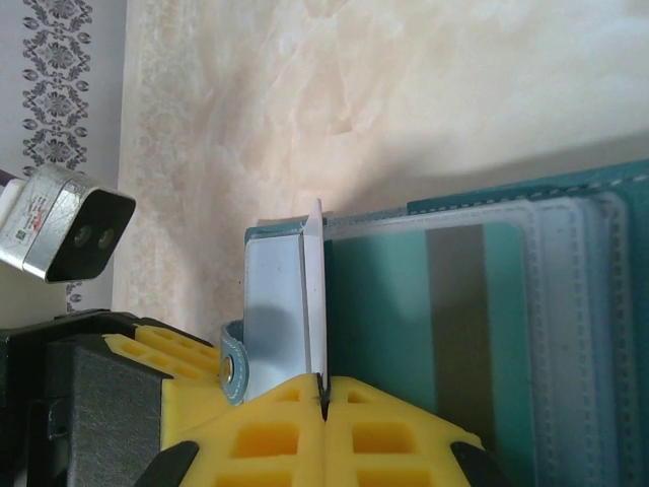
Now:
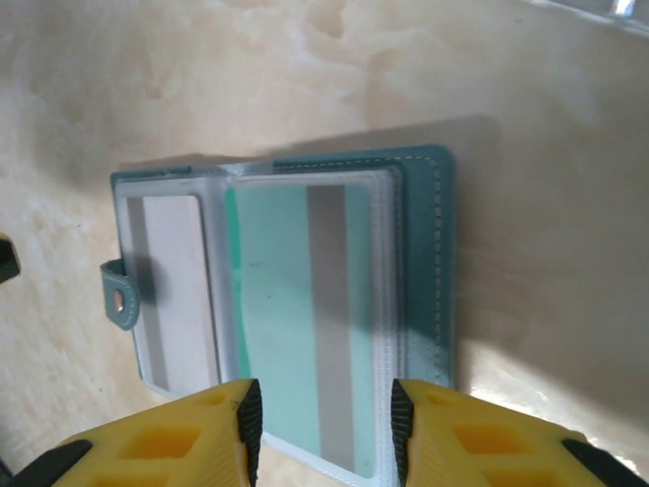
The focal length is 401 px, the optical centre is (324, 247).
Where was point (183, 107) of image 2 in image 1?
[379, 138]
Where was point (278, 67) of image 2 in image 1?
[556, 54]
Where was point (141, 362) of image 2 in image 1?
hidden
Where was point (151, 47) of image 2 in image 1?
[346, 70]
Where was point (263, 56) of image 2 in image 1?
[525, 43]
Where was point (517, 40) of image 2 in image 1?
out of view
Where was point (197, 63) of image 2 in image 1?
[407, 77]
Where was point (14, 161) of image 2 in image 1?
[194, 212]
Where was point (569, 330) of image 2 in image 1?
out of view
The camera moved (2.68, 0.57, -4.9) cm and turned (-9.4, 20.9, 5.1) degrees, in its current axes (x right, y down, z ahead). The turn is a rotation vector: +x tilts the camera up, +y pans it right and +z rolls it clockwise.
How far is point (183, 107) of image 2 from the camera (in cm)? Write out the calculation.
In image 1: (379, 138)
Lens distortion: small
With the camera's turn undone = (379, 138) rotated by (9.4, -20.9, -5.1) degrees = (215, 61)
Parallax in y = 61 - 107 = -46 px
Pixels from centre = 61 - 247 = -186 px
Depth = (focal length * move down - pixels from centre * move ahead) / parallax = (401 * 0.57 - (-186) * (-4.9)) / (-46) = (228.57 - 911.4) / (-46) = -682.83 / (-46) = 14.8 cm
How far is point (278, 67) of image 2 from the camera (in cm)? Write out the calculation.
In image 1: (556, 54)
Lens distortion: small
With the camera's turn undone = (556, 54) rotated by (9.4, -20.9, -5.1) degrees = (382, -17)
Parallax in x = 382 - 278 = 104 px
Pixels from centre = 382 - 324 = 58 px
Depth = (focal length * move right - pixels from centre * move ahead) / parallax = (401 * 2.68 - 58 * (-4.9)) / 104 = (1074.68 - (-284.2)) / 104 = 1358.88 / 104 = 13.1 cm
